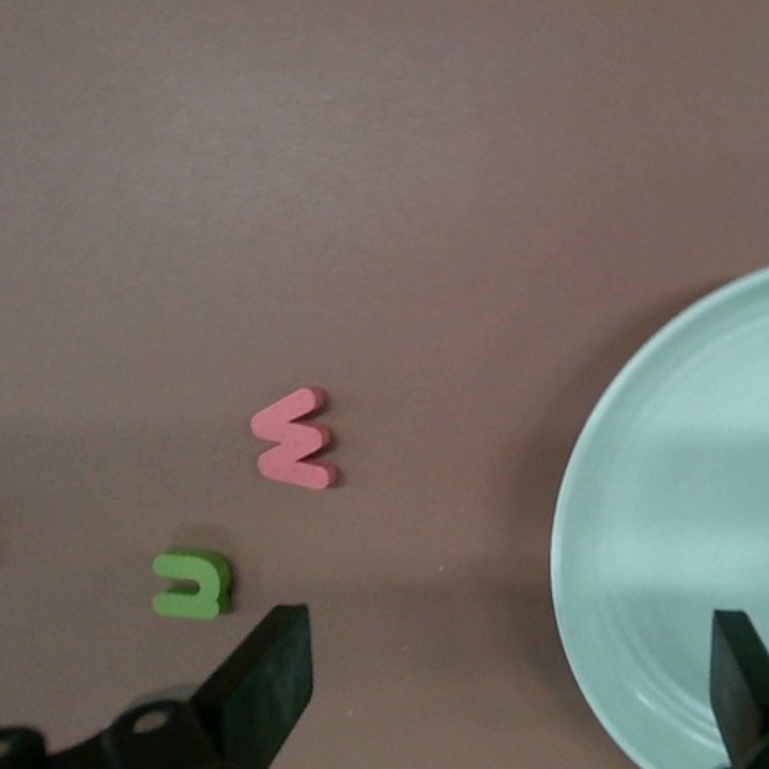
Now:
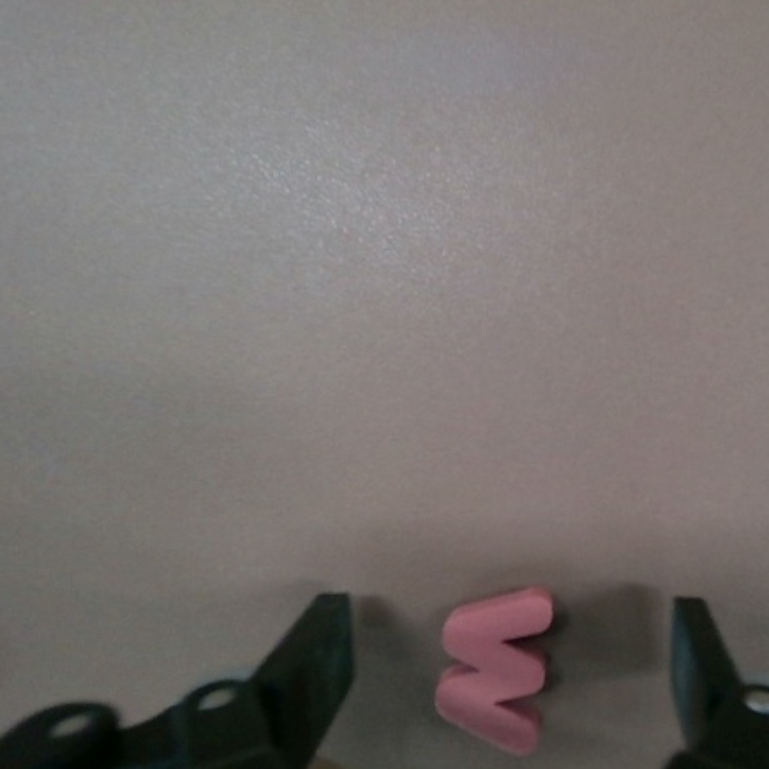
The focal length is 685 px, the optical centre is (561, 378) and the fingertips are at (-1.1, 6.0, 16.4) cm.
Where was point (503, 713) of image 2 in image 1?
[303, 466]
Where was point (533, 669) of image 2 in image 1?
[314, 434]
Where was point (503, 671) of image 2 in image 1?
[295, 440]
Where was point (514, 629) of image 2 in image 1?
[295, 412]
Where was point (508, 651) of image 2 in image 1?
[295, 427]
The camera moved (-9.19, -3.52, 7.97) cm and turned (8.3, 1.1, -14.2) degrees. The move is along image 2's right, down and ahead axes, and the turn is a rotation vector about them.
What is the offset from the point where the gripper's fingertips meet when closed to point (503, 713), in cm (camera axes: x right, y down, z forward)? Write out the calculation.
Same point in image 1: (303, 466)
Lens distortion: small
With the camera's turn undone = (303, 466) rotated by (-8.3, -1.1, 14.2) degrees = (255, 499)
Shift in x = 255 - 503 = -248 px
Pixels from centre = 255 - 561 = -306 px
Depth = (focal length * move right - pixels from centre * move ahead) / shift = (685 * (-9.19) - (-306) * 7.97) / (-248) = (-6295.15 - (-2438.82)) / (-248) = -3856.33 / (-248) = 15.5 cm
Right of the camera = (x - centre x) * depth / focal length = (503 - 561) * 15.5 / 685 = -1.3 cm
Down from the camera = (y - centre y) * depth / focal length = (713 - 378) * 15.5 / 685 = 7.6 cm
Offset = (right, down, depth) - fingertips = (-1.3, 7.6, 15.5) - (-1.1, 6.0, 16.4) = (-0.2, 1.6, -0.9) cm
Would closing now pinch that exact spot? maybe
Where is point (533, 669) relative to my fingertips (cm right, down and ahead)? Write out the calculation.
Same point in image 1: (314, 434)
Lens distortion: small
With the camera's turn undone = (314, 434) rotated by (-8.3, -1.1, 14.2) degrees = (276, 469)
Shift in x = 276 - 533 = -257 px
Pixels from centre = 276 - 561 = -285 px
Depth = (focal length * move right - pixels from centre * move ahead) / shift = (685 * (-9.19) - (-285) * 7.97) / (-257) = (-6295.15 - (-2271.45)) / (-257) = -4023.7 / (-257) = 15.7 cm
Right of the camera = (x - centre x) * depth / focal length = (533 - 561) * 15.7 / 685 = -0.6 cm
Down from the camera = (y - centre y) * depth / focal length = (669 - 378) * 15.7 / 685 = 6.7 cm
Offset = (right, down, depth) - fingertips = (-0.6, 6.7, 15.7) - (-1.1, 6.0, 16.4) = (0.5, 0.7, -0.7) cm
Would closing now pinch that exact spot? yes
